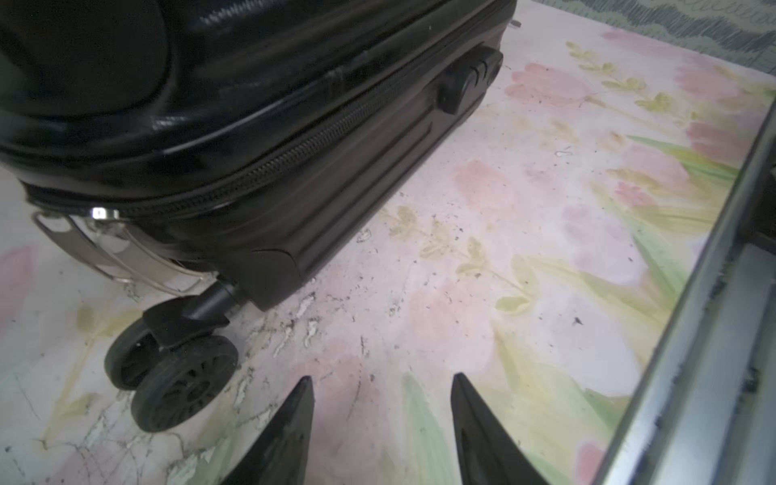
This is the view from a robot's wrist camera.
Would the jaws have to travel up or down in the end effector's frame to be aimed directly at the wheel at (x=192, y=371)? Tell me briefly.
Move down.
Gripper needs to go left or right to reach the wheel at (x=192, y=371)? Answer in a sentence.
Horizontally, the wheel at (x=192, y=371) is offset from the gripper to the left.
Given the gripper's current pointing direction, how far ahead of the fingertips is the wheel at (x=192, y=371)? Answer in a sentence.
Ignoring sideways offset, the wheel at (x=192, y=371) is ahead of the fingertips along the gripper's axis by 3.8 centimeters.
